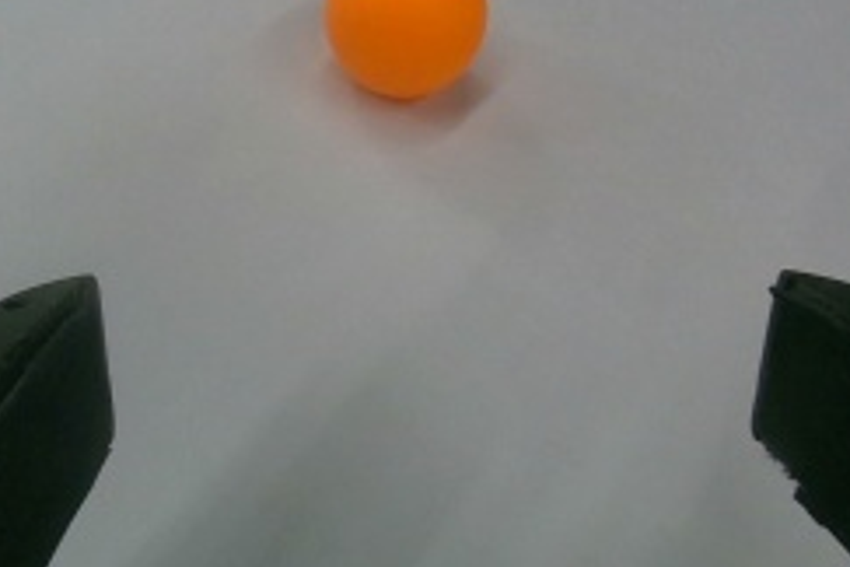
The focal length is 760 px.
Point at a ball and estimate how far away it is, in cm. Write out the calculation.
Location: (407, 12)
Opposite edges: (323, 15), (487, 15)
Size in pixels = 487 - 323 = 164 px
Real size ≈ 3.9 cm
Distance = focal length · real size / size in pixels = 760 · 3.9 / 164 = 18.1 cm
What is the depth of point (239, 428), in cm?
14.4
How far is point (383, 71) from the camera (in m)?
0.182
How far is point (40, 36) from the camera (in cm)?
19.8
